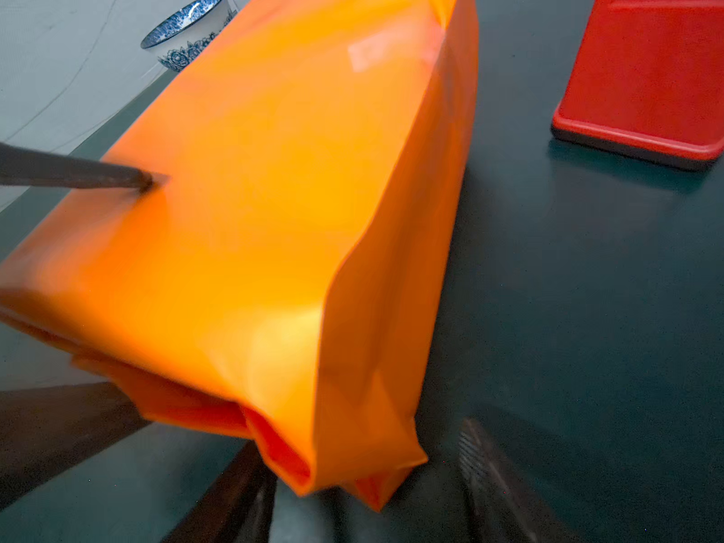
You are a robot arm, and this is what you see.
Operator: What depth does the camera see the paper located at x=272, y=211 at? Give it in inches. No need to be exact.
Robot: 3 in
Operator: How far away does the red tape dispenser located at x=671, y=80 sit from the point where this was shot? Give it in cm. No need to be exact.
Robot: 11 cm
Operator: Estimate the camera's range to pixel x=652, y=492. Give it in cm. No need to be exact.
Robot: 8 cm
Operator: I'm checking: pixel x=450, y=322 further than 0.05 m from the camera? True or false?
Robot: true
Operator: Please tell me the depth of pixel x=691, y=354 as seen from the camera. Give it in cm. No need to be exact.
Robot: 9 cm
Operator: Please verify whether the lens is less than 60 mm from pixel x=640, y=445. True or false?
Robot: false
